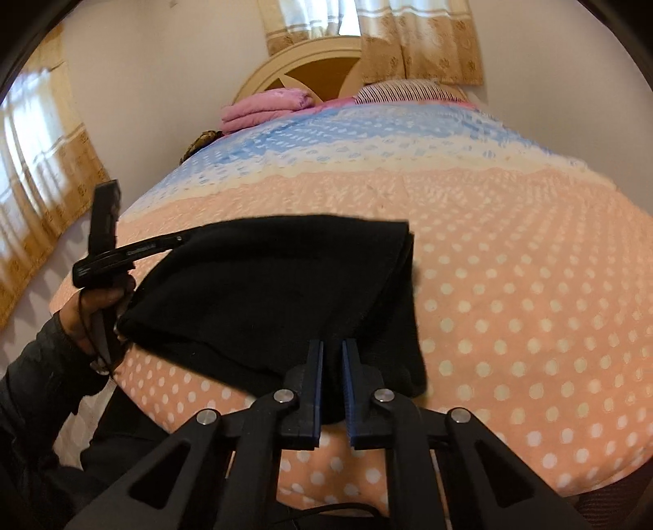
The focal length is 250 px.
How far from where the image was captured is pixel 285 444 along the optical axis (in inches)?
2.47

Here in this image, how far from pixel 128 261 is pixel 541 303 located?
0.36 metres

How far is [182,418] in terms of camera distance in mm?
164

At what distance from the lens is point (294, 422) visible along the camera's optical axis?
0.221 ft

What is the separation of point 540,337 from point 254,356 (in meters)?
0.19

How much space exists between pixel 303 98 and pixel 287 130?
0.69 metres

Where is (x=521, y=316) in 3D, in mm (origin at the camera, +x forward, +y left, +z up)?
(133, -132, -24)

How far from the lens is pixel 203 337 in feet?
0.57

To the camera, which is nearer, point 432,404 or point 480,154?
point 432,404

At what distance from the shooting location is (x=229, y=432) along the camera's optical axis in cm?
6.1

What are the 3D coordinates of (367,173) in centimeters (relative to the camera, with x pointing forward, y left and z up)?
(38.9, -6.4, 17.9)

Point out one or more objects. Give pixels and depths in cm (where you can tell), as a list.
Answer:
- wooden headboard (323, 61)
- black pants (282, 294): 16.7 cm

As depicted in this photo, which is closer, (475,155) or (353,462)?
(353,462)

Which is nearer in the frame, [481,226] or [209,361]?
[209,361]

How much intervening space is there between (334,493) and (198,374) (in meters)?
0.15

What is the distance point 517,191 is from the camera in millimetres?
245

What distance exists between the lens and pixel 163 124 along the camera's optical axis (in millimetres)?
1564

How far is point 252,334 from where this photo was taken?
0.522 ft
